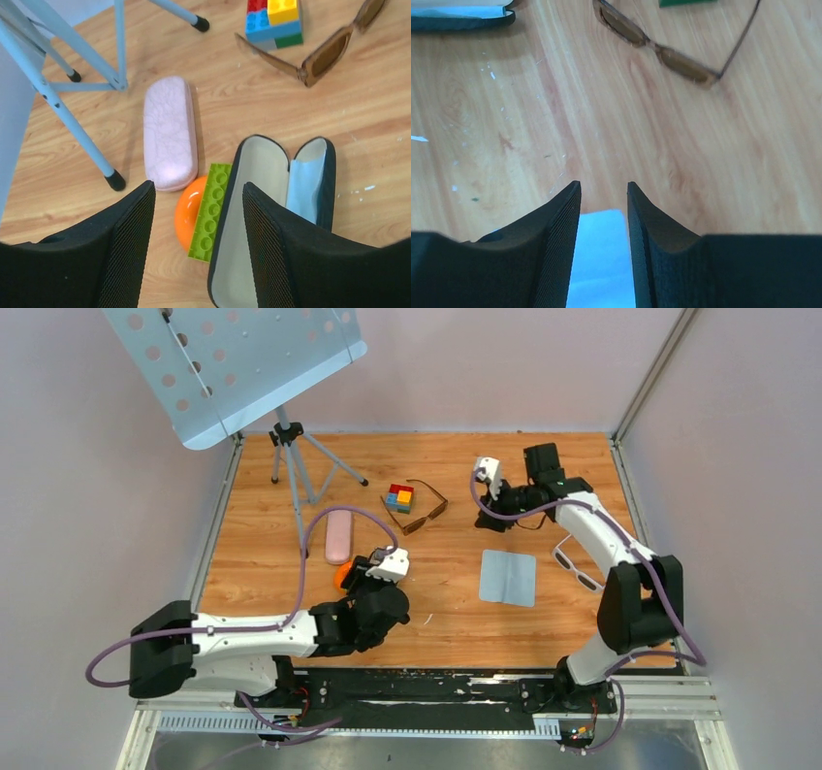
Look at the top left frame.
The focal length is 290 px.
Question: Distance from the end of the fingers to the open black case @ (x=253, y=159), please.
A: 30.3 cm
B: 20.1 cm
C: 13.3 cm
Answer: C

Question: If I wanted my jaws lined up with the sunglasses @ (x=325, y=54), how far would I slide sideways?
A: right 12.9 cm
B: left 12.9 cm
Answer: A

